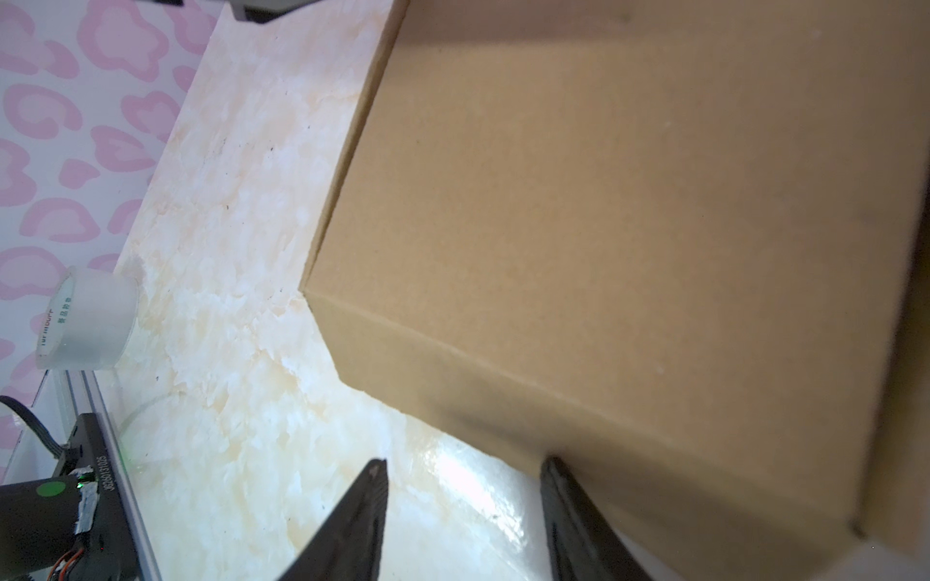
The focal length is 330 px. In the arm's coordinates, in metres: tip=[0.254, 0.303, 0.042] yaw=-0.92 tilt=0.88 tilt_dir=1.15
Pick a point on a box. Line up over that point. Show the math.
Box: pixel (608, 267)
Going straight down, the gripper lands at: (497, 460)
Offset right in the picture ≈ 0.047 m
Offset up in the picture ≈ 0.050 m
Picture right, in the arm's axes = (cos(yaw), sin(yaw)) = (cos(-0.92), sin(-0.92)) = (0.606, -0.796)
Picture up, in the arm's axes = (-sin(yaw), cos(yaw)) = (0.796, 0.606)
Move = offset right × picture right + offset up × picture up = 0.047 × (0.606, -0.796) + 0.050 × (0.796, 0.606) = (0.068, -0.007) m
Target = tip + move = (0.254, 0.303) + (0.068, -0.007) = (0.322, 0.296) m
Length of the move = √(0.068² + (-0.007)²) = 0.068 m
Lined up to begin with (within 0.02 m)? 0.068 ≥ 0.02, so no
